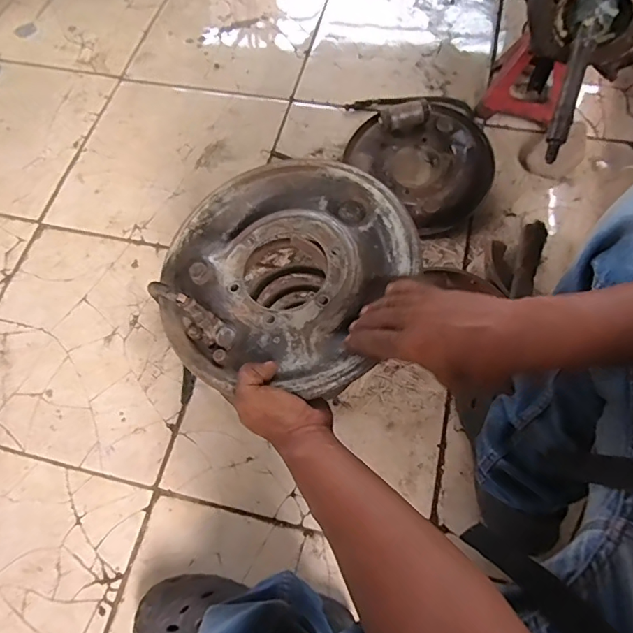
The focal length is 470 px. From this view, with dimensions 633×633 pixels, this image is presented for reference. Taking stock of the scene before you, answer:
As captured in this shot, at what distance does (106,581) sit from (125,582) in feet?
0.089

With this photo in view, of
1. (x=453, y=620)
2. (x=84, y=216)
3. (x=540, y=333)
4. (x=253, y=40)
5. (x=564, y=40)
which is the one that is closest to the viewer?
(x=453, y=620)

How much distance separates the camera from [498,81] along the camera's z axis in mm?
914

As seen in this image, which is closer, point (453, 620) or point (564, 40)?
point (453, 620)

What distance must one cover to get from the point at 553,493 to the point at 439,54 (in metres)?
0.906

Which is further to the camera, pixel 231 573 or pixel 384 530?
pixel 231 573

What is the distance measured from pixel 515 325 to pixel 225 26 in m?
1.105

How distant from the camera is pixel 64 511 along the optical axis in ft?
2.312

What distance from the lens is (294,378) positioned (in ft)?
1.477

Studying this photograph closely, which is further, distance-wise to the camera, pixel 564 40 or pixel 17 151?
pixel 17 151

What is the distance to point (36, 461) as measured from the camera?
73.7 centimetres

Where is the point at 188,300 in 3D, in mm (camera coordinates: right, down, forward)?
(-124, -15, 457)

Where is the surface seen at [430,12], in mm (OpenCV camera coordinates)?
(263, -706, 1090)

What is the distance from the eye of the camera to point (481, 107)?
942 mm

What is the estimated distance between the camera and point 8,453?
0.747 m

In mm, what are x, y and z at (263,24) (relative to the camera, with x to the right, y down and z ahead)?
(-125, -686, 1103)

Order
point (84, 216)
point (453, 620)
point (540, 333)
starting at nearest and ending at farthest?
point (453, 620) → point (540, 333) → point (84, 216)

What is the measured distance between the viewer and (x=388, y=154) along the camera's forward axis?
89.9 cm

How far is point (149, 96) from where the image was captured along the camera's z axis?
1.037 metres

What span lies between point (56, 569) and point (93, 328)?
373 mm

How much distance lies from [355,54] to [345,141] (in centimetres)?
25.3

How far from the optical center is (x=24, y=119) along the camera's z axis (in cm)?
100.9

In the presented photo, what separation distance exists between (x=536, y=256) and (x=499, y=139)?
1.005 ft
